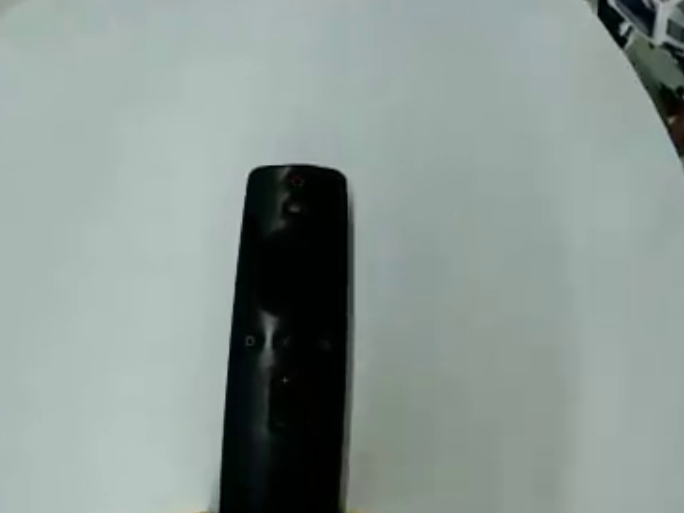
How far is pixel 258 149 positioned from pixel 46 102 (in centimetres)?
12.8

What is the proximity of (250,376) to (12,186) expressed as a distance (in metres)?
0.149

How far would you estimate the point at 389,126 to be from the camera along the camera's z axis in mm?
176

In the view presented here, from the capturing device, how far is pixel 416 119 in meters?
0.181

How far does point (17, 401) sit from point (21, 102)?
0.546 ft

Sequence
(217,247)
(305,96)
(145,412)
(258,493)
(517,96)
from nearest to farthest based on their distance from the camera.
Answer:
1. (258,493)
2. (145,412)
3. (217,247)
4. (305,96)
5. (517,96)

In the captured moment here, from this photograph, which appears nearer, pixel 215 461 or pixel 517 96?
pixel 215 461

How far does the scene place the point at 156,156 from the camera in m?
0.152

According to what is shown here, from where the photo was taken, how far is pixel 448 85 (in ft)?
0.645

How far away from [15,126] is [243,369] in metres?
0.184

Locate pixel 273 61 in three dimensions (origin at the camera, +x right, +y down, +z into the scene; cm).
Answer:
(-3.1, -10.1, 18.5)

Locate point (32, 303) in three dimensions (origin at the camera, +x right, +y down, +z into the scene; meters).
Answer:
(-0.119, 0.014, 0.120)

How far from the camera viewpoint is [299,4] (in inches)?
8.31

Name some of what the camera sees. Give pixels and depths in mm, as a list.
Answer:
- white table (36, 269): 125 mm
- long black remote control (286, 382): 107 mm

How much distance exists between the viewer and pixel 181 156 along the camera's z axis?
15.4 cm

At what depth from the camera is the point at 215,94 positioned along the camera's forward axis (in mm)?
170

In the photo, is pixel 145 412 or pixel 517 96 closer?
pixel 145 412

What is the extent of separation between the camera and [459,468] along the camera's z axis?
0.123 meters
